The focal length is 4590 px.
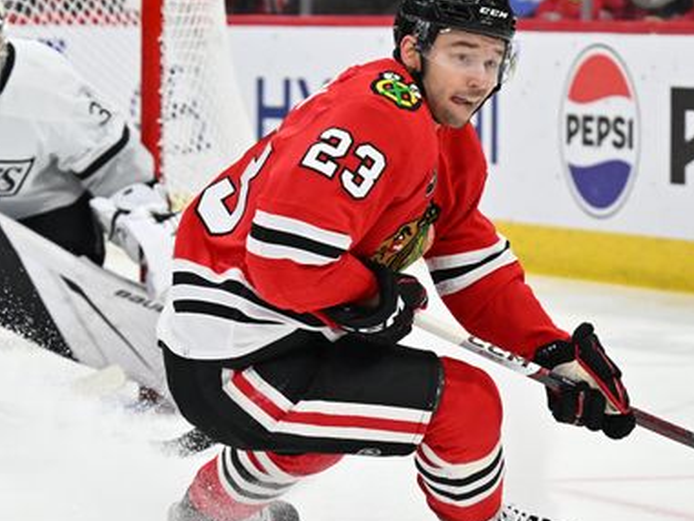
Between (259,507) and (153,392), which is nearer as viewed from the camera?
(259,507)

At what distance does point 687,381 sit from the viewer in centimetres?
1004

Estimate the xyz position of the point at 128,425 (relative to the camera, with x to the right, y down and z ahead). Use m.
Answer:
(-0.41, 0.31, 8.65)

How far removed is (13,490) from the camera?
7.51m

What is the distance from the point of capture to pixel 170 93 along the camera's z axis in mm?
11094

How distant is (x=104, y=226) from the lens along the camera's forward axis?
9.56m

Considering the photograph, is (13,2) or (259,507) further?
(13,2)

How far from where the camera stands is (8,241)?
895 centimetres

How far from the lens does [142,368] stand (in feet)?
29.3

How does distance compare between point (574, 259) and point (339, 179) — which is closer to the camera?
point (339, 179)

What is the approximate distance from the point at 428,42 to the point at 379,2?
9.22 metres

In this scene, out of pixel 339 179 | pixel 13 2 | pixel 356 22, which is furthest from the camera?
pixel 356 22

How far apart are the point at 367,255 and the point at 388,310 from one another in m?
0.17

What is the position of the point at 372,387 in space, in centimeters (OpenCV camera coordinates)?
(3, 16, 597)

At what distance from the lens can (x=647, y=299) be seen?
1282cm

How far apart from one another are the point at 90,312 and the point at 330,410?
119 inches

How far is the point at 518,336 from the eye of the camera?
253 inches

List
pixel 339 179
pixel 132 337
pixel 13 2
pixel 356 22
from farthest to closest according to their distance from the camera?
pixel 356 22
pixel 13 2
pixel 132 337
pixel 339 179

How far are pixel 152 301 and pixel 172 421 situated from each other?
28cm

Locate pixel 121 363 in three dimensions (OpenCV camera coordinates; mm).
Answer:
(-439, 200, 8938)

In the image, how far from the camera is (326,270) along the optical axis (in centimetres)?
575

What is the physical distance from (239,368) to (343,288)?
0.91 feet

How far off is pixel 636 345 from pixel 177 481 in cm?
364
